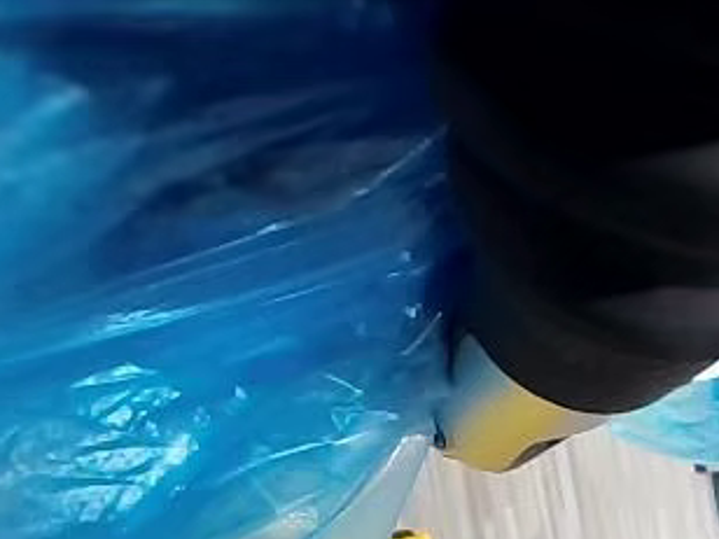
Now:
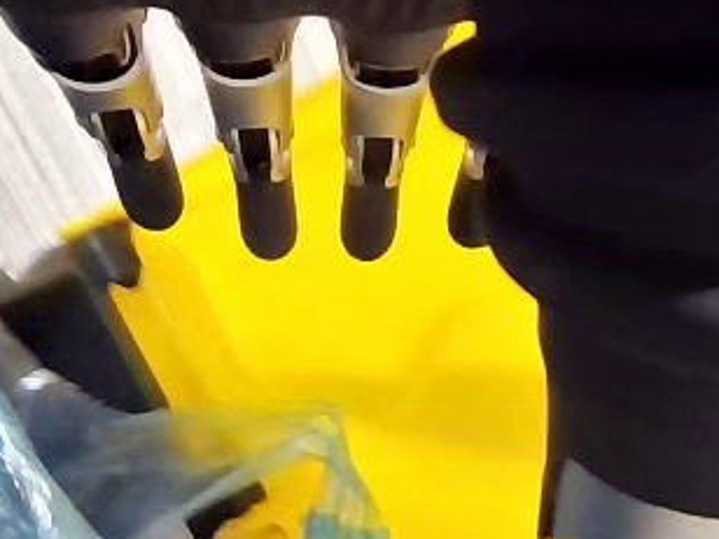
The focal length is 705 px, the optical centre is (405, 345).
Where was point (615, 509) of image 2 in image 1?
on the gripper
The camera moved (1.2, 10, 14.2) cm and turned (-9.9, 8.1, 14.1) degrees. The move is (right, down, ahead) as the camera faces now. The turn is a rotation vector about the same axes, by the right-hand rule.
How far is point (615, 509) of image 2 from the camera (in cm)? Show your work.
In image 1: it moves with the camera, so can't triangulate
Depth ~ 8.4 cm
